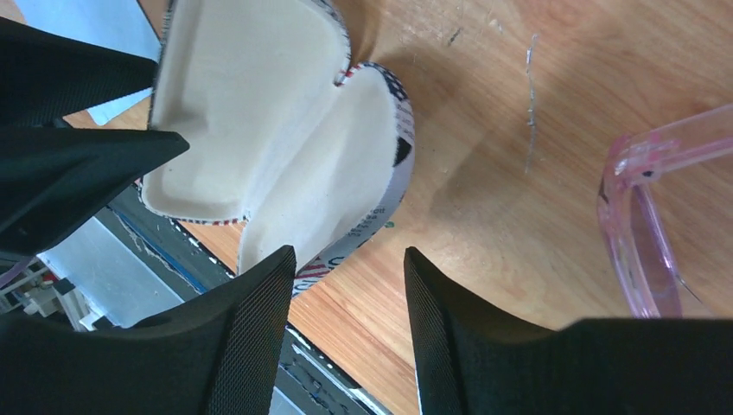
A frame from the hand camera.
Question: Determine whether the light blue cloth at (108, 23) is within 400 millimeters of the end-effector fingertips. Return JSON.
Answer: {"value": true}

